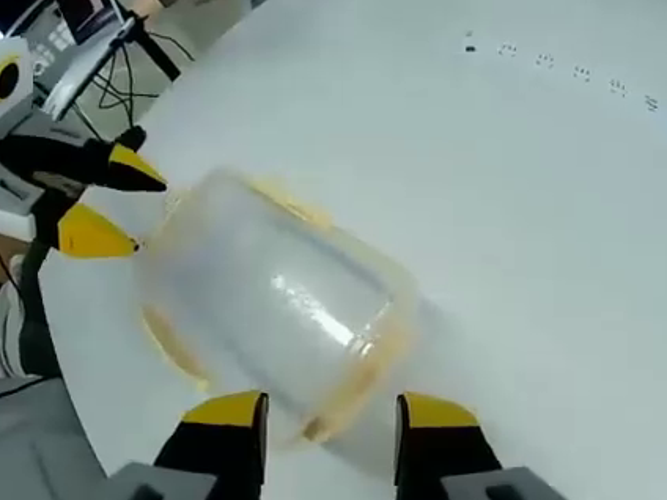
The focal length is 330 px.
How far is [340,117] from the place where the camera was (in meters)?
0.298

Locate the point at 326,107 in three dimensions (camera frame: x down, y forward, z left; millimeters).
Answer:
(-142, 310, 6)

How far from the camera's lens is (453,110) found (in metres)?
0.254

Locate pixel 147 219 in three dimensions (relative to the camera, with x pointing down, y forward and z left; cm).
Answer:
(-3.4, 34.5, 21.8)

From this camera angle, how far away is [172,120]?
1.419 ft

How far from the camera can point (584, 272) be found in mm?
169

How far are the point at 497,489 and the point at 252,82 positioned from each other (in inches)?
17.94

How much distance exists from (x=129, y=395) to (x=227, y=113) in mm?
340

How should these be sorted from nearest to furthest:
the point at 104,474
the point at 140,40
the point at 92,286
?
the point at 104,474
the point at 92,286
the point at 140,40

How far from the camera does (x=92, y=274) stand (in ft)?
1.159

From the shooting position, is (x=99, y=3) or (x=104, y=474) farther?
(x=99, y=3)

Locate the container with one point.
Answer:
[276,296]

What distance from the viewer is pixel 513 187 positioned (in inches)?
8.23

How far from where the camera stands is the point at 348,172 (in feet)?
0.873

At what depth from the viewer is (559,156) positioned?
20.3 cm

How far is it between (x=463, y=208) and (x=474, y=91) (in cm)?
12.4

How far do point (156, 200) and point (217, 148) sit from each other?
0.098 meters

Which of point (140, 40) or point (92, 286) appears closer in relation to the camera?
point (92, 286)
